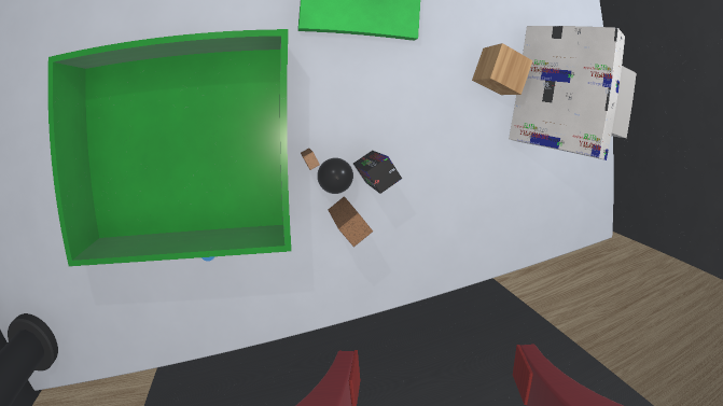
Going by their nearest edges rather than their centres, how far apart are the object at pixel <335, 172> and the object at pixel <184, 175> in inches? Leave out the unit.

1.4

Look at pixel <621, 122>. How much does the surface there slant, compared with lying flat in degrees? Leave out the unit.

0

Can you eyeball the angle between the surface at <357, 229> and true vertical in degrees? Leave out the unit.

90

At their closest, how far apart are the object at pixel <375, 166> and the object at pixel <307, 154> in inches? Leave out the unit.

1.8

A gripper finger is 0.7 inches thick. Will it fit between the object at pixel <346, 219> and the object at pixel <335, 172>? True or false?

false

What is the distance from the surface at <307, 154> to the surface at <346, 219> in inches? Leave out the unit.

3.2

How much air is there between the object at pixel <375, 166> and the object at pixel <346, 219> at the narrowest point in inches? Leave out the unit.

1.2

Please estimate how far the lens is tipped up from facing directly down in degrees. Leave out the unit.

17

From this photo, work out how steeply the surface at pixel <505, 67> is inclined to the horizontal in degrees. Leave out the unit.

0

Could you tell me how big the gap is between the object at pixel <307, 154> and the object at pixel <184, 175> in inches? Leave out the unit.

0.7

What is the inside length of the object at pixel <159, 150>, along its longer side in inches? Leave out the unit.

9.7

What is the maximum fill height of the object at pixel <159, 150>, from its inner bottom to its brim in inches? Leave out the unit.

3.2

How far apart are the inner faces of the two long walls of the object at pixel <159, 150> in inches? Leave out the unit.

8.3

